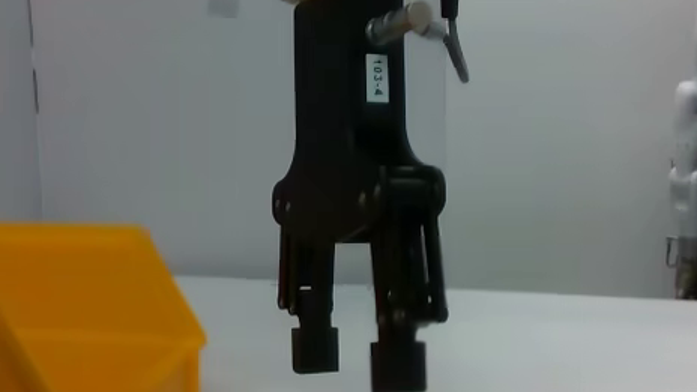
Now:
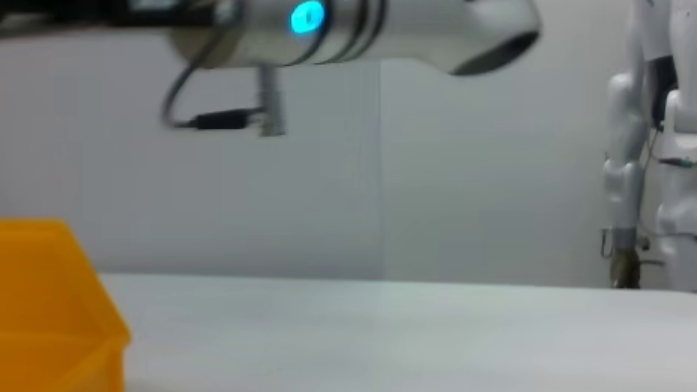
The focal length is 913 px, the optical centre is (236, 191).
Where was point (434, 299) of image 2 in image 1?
[500, 308]
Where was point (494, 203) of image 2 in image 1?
[556, 211]
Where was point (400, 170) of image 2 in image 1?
[458, 176]
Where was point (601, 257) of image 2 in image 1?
[666, 266]
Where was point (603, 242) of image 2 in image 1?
[668, 251]
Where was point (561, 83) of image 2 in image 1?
[625, 89]
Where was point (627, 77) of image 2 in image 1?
[694, 84]
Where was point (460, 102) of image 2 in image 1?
[521, 108]
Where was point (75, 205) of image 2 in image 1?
[142, 209]
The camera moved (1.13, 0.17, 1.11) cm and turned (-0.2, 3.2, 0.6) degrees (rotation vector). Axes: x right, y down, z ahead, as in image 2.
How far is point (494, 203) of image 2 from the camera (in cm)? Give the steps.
Match in image 1: (556, 211)
Lens distortion: small
Corrected for the turn = (556, 211) rotated by (0.2, -3.2, -0.6) degrees = (500, 204)
Disparity in x = 500 - 494 = 6 px, too small to triangulate
Depth ≈ 229.4 cm
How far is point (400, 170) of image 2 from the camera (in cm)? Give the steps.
Match in image 1: (458, 176)
Lens distortion: small
Corrected for the turn = (458, 176) rotated by (0.2, -3.2, -0.6) degrees = (404, 171)
Disparity in x = 404 - 400 = 4 px, too small to triangulate
Depth ≈ 233.0 cm
